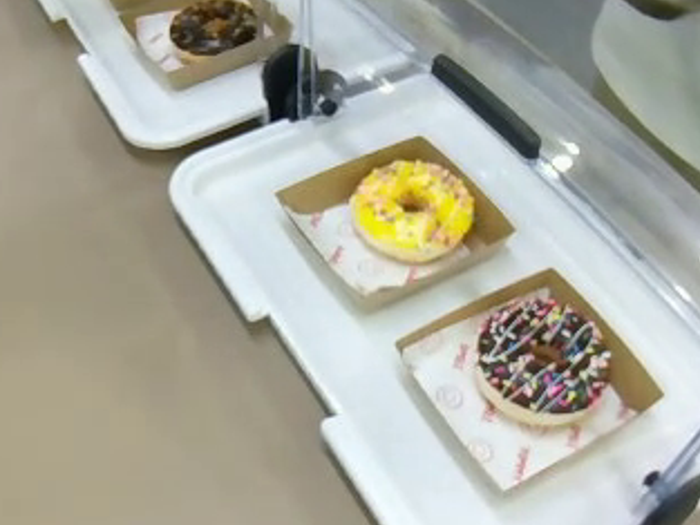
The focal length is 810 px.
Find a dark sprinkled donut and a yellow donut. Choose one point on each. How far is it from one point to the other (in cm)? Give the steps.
Dark sprinkled donut: at (211, 25), depth ≈ 77.9 cm
Yellow donut: at (414, 208), depth ≈ 62.2 cm
Offset across the image ≈ 27.8 cm
Depth offset = 77.9 - 62.2 = 15.7 cm
Distance = √(offset across the image² + depth offset²) = √(27.8² + 15.7²) = 31.9 cm
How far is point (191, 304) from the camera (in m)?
0.617
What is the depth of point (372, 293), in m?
0.574
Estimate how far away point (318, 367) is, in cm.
56.2
